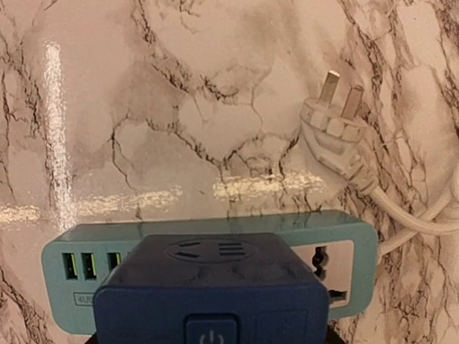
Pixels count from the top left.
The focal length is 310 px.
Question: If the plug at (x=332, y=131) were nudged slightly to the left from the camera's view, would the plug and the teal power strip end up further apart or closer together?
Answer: closer together

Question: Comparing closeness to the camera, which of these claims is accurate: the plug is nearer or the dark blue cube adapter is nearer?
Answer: the dark blue cube adapter is nearer

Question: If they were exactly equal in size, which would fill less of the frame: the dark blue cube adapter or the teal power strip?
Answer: the teal power strip

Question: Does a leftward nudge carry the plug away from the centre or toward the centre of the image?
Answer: toward the centre

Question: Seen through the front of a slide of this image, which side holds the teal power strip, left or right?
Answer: left

